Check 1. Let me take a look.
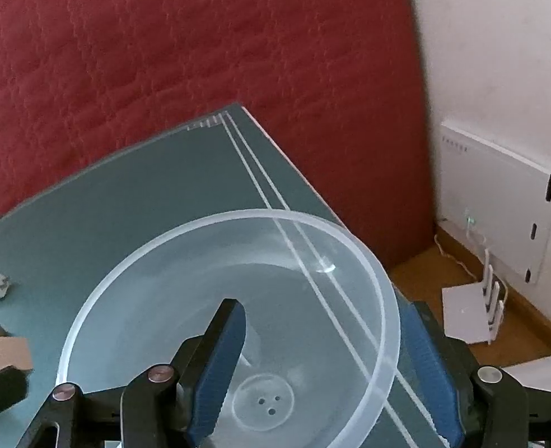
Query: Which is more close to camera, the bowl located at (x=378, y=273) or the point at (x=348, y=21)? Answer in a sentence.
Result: Between the bowl located at (x=378, y=273) and the point at (x=348, y=21), the lens is nearest to the bowl located at (x=378, y=273).
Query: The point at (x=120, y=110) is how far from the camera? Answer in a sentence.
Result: The camera is separated from the point at (x=120, y=110) by 63.8cm.
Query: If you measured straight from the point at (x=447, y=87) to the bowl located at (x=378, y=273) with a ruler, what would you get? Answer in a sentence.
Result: distance from the point at (x=447, y=87) to the bowl located at (x=378, y=273) is roughly 72.9cm
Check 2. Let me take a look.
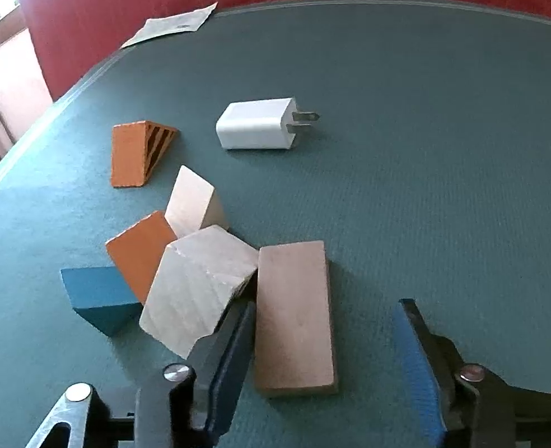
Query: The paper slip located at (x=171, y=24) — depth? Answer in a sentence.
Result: The distance between the lens and the paper slip located at (x=171, y=24) is 46.6cm.
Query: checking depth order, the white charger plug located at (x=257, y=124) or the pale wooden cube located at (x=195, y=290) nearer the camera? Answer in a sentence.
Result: Between the white charger plug located at (x=257, y=124) and the pale wooden cube located at (x=195, y=290), the one more in the foreground is the pale wooden cube.
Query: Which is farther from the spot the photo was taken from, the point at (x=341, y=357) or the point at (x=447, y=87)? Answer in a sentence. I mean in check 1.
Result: Between the point at (x=341, y=357) and the point at (x=447, y=87), the one lying at greater depth is the point at (x=447, y=87).
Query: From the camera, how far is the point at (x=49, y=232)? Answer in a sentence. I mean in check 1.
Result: The point at (x=49, y=232) lies at roughly 46.0cm from the camera.
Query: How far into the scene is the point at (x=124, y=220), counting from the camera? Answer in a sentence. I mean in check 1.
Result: The point at (x=124, y=220) is at a depth of 40.4cm.
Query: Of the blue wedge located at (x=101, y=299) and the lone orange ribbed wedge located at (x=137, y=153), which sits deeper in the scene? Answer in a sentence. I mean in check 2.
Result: Of the blue wedge located at (x=101, y=299) and the lone orange ribbed wedge located at (x=137, y=153), the one farther from the camera is the lone orange ribbed wedge.
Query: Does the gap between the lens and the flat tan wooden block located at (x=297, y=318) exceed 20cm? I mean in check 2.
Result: No.
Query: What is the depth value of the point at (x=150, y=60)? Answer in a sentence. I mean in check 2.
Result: The estimated depth of the point at (x=150, y=60) from the camera is 38.8cm.
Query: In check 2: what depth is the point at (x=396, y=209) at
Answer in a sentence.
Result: The z-distance from the camera to the point at (x=396, y=209) is 16.1cm.
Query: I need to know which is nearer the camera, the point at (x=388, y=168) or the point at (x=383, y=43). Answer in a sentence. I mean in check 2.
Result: For the point at (x=388, y=168) versus the point at (x=383, y=43), closer to the camera is the point at (x=388, y=168).
